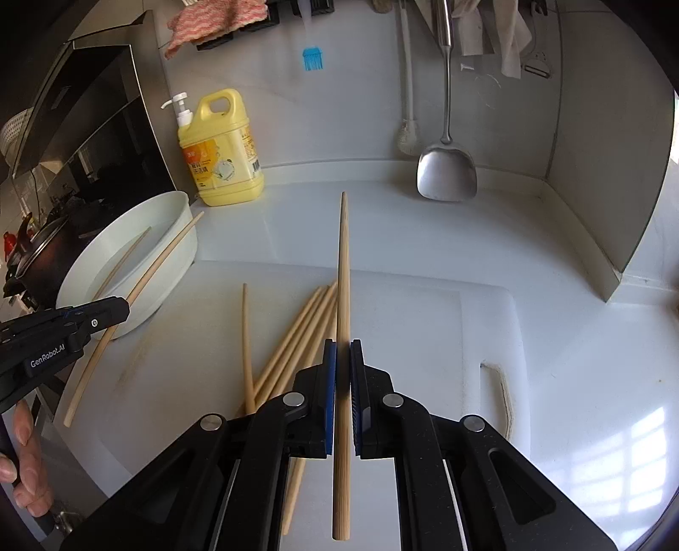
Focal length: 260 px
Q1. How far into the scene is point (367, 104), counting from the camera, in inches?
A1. 13.9 inches

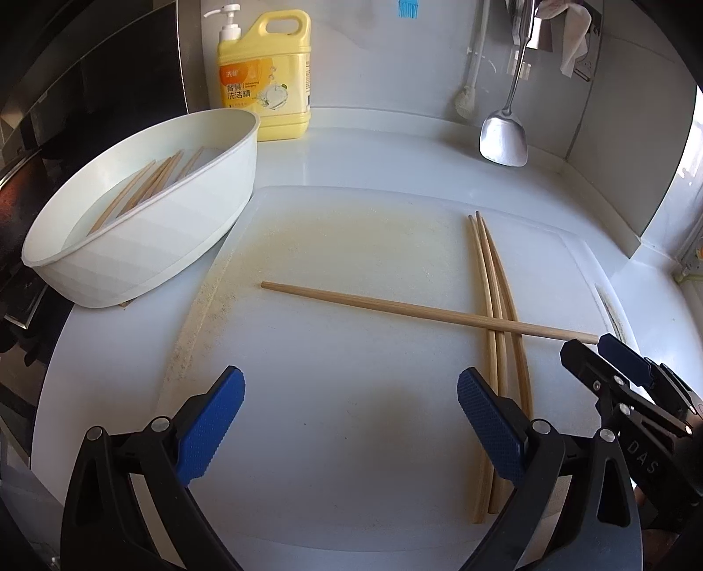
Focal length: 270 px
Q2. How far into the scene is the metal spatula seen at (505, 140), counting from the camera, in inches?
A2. 13.2 inches

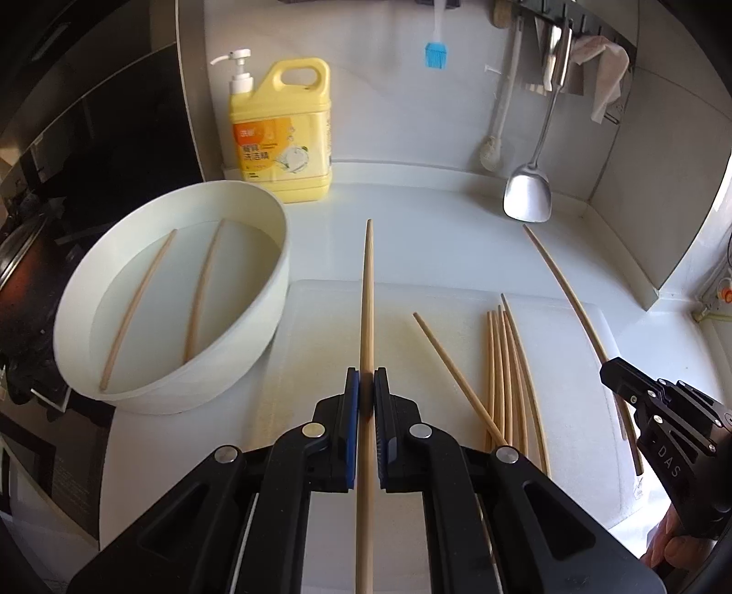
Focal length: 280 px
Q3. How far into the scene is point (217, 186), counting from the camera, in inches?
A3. 11.6 inches

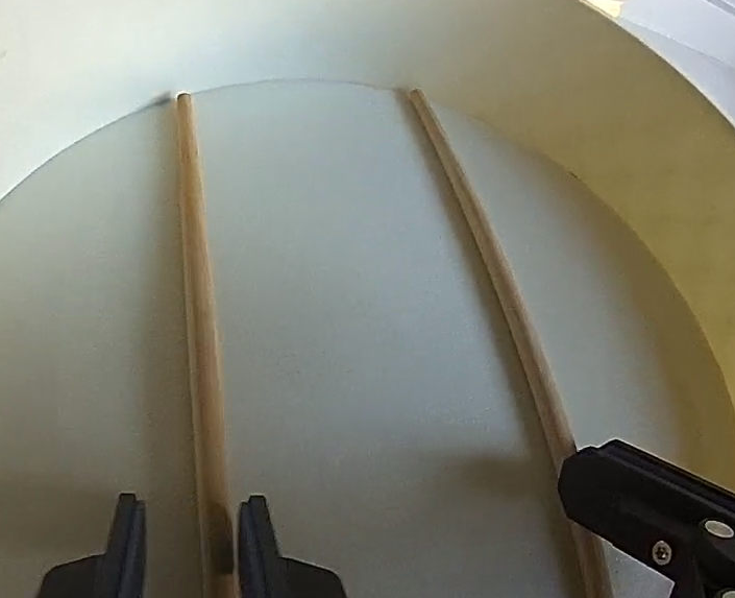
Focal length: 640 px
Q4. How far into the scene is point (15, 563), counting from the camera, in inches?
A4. 4.3 inches

